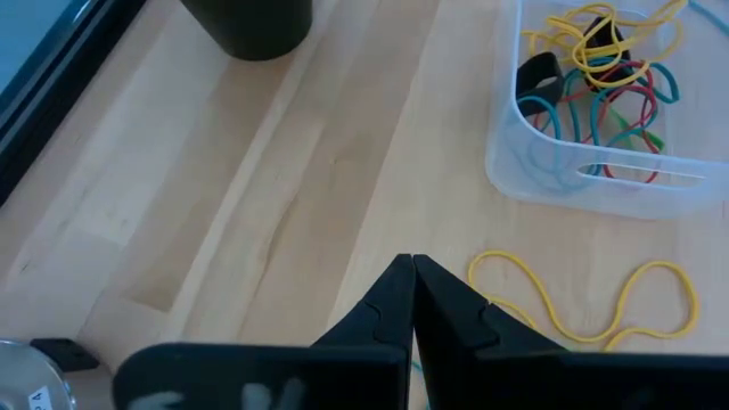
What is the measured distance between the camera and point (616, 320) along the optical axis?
21.1 cm

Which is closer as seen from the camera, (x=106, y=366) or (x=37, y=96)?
(x=106, y=366)

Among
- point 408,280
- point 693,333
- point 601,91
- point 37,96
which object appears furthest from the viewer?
point 37,96

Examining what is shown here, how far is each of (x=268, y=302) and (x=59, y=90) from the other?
23.5 centimetres

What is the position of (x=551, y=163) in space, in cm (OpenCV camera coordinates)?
(9.5, -2.4, 18.9)

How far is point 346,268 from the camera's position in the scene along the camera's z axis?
0.23 metres

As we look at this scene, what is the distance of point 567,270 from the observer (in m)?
0.22

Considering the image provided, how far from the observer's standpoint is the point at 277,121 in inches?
10.60

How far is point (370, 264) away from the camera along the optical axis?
23.0cm

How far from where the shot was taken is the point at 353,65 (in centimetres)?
28.4

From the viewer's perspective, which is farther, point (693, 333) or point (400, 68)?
point (400, 68)

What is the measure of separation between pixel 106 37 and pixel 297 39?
0.527 feet

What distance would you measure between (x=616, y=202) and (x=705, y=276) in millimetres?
64

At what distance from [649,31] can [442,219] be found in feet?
0.74

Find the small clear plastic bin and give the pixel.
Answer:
(547, 181)

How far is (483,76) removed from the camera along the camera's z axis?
0.28 meters

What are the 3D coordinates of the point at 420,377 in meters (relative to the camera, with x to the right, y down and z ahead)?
(0.030, 0.094, 0.206)

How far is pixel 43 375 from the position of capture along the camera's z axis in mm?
185
